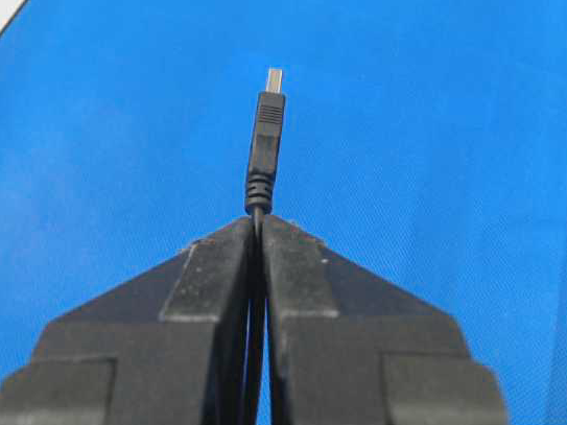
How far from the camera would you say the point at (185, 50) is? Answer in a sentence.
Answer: Along the camera's viewing axis, the point at (185, 50) is 0.318 m out.
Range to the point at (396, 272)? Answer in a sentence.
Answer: The z-distance from the camera to the point at (396, 272) is 0.266 m.
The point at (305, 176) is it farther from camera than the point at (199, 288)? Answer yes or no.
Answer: yes
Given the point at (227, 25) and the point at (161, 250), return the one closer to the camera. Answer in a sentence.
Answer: Of the point at (227, 25) and the point at (161, 250), the camera is closer to the point at (161, 250).
